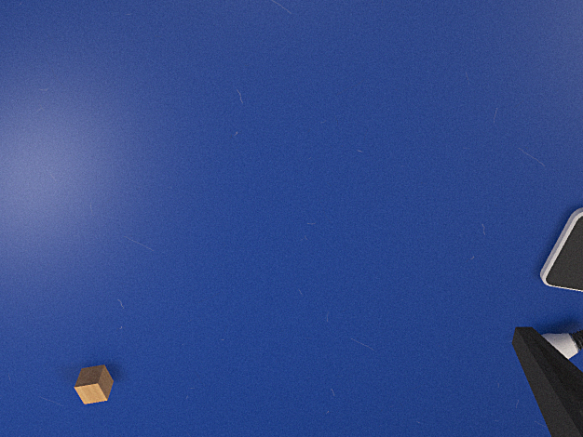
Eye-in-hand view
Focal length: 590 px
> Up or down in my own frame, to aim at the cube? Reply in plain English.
Move the hand down.
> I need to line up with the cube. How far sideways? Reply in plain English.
Close to 14.9 cm left.
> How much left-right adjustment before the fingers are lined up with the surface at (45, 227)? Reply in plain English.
Looks like 16.9 cm left.
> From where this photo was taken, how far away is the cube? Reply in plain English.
Around 51.5 cm.
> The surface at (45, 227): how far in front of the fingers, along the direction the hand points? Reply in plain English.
Around 30.1 cm to go.
